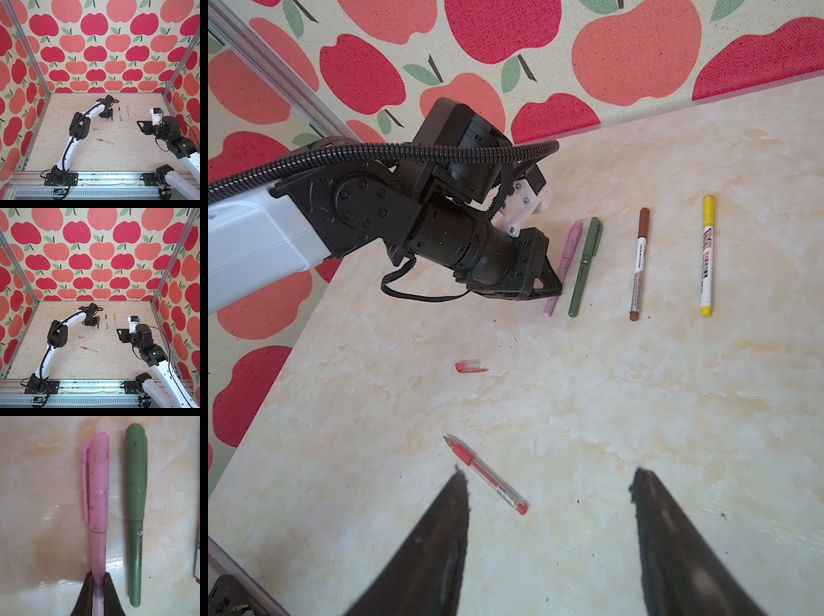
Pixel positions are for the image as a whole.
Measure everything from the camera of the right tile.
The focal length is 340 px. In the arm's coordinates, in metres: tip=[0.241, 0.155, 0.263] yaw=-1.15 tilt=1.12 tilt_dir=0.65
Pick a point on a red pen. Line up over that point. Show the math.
Red pen: at (486, 476)
Going straight down, the gripper lands at: (681, 523)
Error right in the image ≈ -0.194 m
Error up in the image ≈ 0.046 m
Image right, in the arm's axes = (cos(yaw), sin(yaw)) = (cos(-1.15), sin(-1.15)) = (0.408, -0.913)
Image up, in the arm's axes = (-sin(yaw), cos(yaw)) = (0.913, 0.408)
Move = error right · image right + error up · image up = -0.194 · (0.408, -0.913) + 0.046 · (0.913, 0.408) = (-0.037, 0.196) m
Goal = tip + move = (0.241, 0.155) + (-0.037, 0.196) = (0.204, 0.351) m
Distance to move = √((-0.037)² + 0.196²) = 0.199 m
Lined up before the move (within 0.02 m)? 0.199 ≥ 0.02, so no
